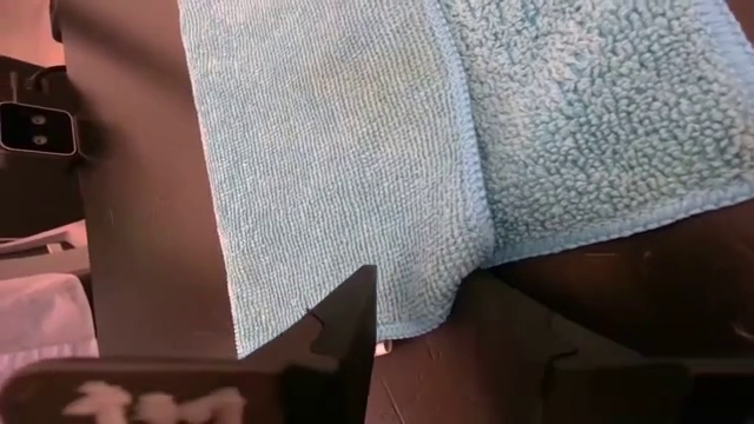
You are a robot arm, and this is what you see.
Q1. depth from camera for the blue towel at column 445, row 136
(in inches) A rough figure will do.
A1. about 4 inches

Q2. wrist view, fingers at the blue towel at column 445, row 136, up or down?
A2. up

